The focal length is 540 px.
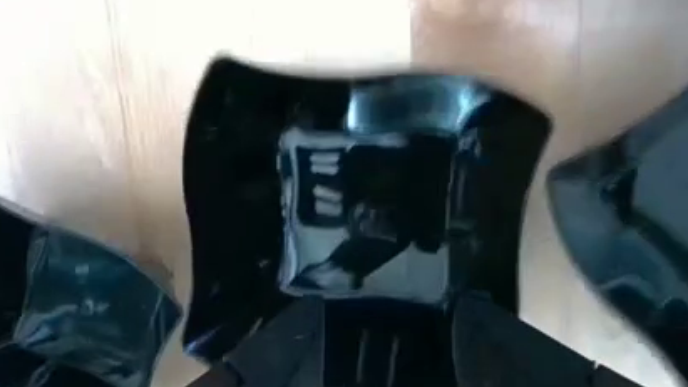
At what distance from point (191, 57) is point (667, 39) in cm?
14.0

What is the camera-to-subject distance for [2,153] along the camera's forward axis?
0.188 m

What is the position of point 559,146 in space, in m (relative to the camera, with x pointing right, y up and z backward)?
(0.064, 0.014, -0.164)

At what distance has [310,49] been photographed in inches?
6.69

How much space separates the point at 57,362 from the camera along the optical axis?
0.178 m

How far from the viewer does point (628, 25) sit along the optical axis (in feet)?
0.515

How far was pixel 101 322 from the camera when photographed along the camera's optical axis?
0.570ft

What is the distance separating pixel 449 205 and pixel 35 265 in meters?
0.135

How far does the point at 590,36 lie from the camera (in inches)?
6.25

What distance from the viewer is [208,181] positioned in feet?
0.563

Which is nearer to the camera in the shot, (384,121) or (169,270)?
(384,121)

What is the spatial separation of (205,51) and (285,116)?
3.5cm

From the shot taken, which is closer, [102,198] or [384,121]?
[384,121]

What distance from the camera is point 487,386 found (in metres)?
0.083

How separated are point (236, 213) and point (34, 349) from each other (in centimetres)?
8.6

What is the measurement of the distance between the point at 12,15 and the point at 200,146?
0.081 metres

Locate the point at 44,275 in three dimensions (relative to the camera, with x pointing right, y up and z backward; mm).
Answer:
(-100, -27, -174)

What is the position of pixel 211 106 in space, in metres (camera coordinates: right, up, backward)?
(-0.041, 0.027, -0.168)

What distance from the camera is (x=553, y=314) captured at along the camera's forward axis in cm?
16.9

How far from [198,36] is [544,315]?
5.52 inches
